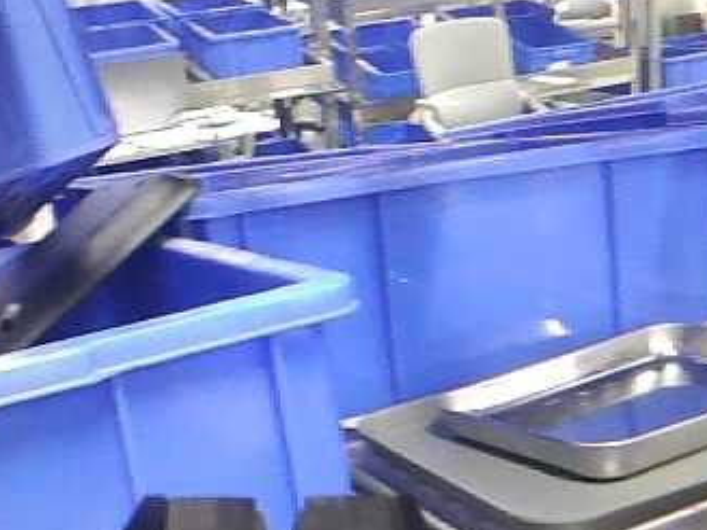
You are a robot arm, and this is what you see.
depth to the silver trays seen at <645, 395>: 0.759m.
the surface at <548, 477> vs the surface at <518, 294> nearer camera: The surface at <548, 477>.
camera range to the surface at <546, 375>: 0.782m.
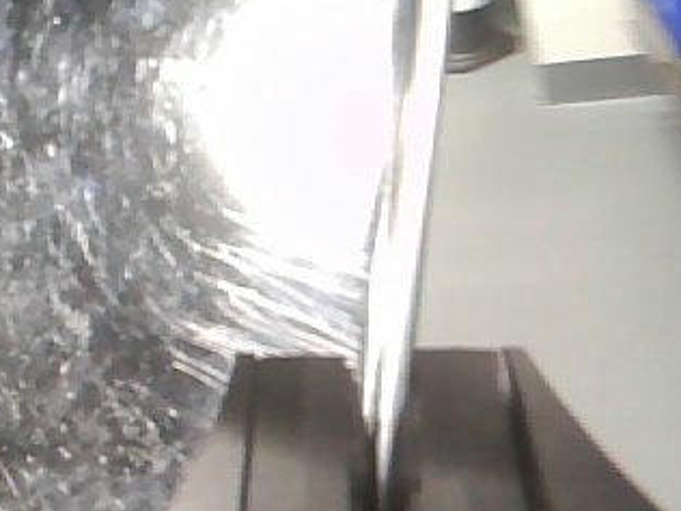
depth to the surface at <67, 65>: 0.193m.
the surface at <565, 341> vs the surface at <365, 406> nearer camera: The surface at <365, 406>.
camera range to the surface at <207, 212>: 0.179m.
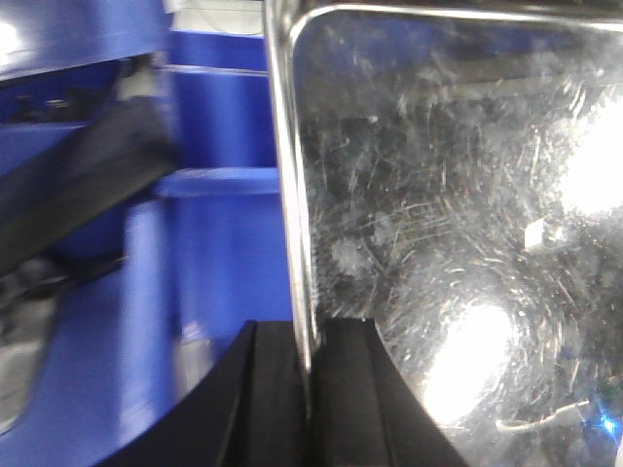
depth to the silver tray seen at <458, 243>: 0.172m.
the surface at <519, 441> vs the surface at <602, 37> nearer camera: The surface at <519, 441>.
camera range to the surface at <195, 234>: 0.441m.
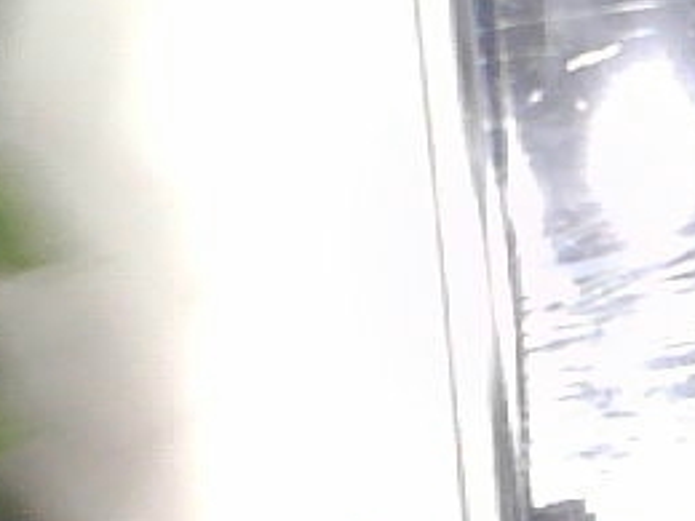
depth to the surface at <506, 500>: 0.111m.
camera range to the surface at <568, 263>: 0.210m.
